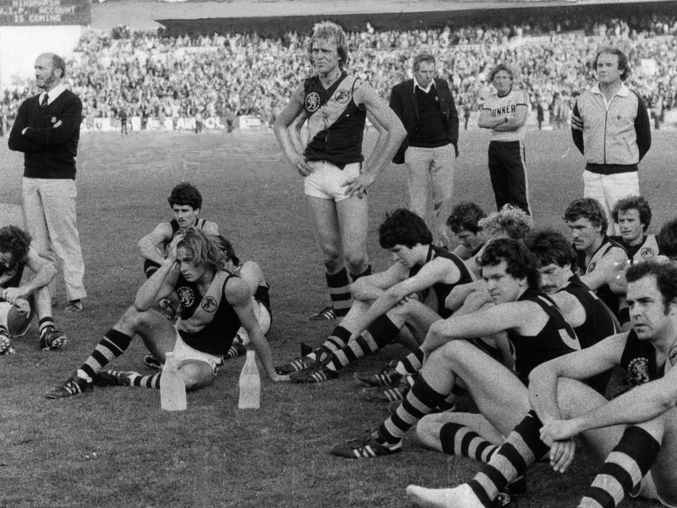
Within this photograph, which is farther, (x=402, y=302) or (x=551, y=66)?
(x=551, y=66)

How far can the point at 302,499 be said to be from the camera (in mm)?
4852

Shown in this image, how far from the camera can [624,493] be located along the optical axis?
4151mm

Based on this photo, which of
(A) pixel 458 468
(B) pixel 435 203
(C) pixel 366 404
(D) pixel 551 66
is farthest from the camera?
(D) pixel 551 66

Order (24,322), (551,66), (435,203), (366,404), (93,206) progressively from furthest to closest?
(551,66)
(93,206)
(435,203)
(24,322)
(366,404)

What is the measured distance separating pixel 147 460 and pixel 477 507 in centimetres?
189

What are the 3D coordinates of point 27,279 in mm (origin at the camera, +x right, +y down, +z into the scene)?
(-3099, 251, 10245)

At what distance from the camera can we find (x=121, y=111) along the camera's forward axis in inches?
1749

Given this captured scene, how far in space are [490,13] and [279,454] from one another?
55.7 m

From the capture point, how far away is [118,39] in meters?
56.5

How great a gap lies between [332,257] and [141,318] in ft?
7.14

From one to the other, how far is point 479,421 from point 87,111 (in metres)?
42.8

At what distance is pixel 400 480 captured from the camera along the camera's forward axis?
201 inches

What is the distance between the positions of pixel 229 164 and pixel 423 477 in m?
21.9

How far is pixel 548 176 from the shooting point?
2106 centimetres

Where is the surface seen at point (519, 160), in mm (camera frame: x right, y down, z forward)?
(2163, -1125, 12234)

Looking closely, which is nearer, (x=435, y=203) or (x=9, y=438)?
(x=9, y=438)

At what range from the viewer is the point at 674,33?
5413cm

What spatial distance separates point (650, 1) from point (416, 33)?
42.8 feet

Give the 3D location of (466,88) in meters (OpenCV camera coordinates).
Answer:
(5.67, -7.35, 45.33)

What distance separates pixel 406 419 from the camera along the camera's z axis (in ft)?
17.3

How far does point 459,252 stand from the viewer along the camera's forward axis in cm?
790
